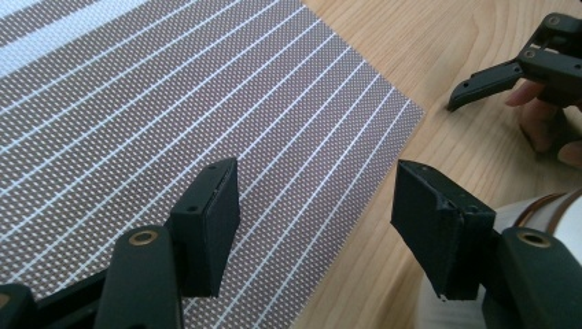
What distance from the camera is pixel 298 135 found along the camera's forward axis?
0.155 metres

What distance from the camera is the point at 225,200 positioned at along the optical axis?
86 millimetres

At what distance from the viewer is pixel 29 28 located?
0.414 feet

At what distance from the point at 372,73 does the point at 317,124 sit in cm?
5.9

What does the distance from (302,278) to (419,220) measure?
0.213ft

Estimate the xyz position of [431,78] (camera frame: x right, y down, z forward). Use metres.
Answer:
(0.099, -0.061, 0.209)

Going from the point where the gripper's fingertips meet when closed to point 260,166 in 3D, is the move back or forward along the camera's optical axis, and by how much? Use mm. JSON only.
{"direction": "forward", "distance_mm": 29}

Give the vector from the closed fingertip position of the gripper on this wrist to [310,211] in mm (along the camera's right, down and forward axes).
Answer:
(0, 15, 30)

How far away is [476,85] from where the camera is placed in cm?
18.1

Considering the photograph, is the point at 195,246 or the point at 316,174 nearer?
the point at 195,246

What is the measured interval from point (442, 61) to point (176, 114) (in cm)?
19.3

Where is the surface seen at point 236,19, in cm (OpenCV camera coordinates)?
(-3.0, -8.1, 16.6)

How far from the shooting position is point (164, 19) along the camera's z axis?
0.492 feet

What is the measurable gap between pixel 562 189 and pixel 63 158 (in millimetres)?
307

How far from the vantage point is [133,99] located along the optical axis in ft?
0.432

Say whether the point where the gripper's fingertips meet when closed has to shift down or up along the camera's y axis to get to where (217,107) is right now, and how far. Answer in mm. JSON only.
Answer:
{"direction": "up", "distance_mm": 35}

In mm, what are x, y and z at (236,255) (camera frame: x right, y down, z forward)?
(-23, 38, 125)

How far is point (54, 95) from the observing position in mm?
121

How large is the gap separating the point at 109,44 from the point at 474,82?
0.664 feet

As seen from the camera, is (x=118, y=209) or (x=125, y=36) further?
(x=125, y=36)

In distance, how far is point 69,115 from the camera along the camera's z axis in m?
0.120

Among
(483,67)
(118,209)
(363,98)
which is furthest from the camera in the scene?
(483,67)

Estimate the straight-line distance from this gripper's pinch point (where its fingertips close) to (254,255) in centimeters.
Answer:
4.3

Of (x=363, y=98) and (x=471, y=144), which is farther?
(x=471, y=144)

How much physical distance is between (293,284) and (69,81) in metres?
0.129

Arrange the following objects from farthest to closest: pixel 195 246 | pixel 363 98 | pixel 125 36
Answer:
pixel 363 98, pixel 125 36, pixel 195 246

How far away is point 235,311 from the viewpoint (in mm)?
118
